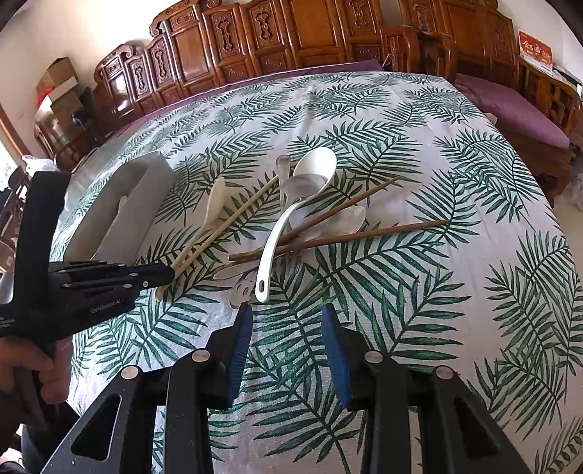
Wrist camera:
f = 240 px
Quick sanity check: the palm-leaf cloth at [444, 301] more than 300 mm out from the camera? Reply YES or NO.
NO
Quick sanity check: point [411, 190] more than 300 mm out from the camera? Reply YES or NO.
NO
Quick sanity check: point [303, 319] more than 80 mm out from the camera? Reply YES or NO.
YES
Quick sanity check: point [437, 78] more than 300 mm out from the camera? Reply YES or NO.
YES
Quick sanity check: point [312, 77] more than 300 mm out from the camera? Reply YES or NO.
YES
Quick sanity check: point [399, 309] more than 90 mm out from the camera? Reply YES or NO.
YES
